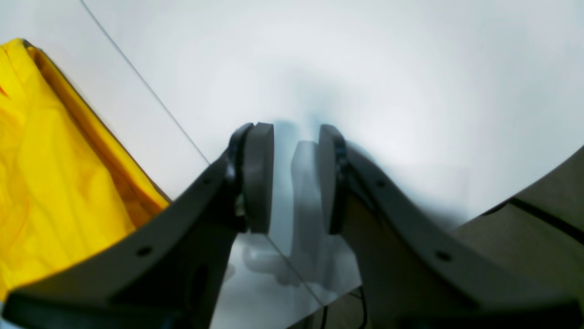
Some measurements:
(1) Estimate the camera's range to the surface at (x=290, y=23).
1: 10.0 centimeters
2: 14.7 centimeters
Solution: 2
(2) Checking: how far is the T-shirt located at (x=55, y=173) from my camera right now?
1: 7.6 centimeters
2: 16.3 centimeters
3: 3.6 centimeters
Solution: 2
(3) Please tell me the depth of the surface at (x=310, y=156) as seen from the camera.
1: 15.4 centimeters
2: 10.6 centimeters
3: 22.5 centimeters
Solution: 1
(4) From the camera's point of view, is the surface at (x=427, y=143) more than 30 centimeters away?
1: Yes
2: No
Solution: 2
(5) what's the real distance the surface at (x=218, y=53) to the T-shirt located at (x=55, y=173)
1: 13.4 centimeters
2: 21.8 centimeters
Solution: 1
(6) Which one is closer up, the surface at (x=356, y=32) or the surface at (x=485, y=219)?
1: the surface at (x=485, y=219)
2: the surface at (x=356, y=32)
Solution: 2
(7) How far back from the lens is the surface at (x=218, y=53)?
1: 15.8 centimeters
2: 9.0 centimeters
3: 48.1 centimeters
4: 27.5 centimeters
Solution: 1
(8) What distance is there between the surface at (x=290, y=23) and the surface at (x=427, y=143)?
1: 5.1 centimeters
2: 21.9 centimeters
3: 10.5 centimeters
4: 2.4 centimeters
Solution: 3
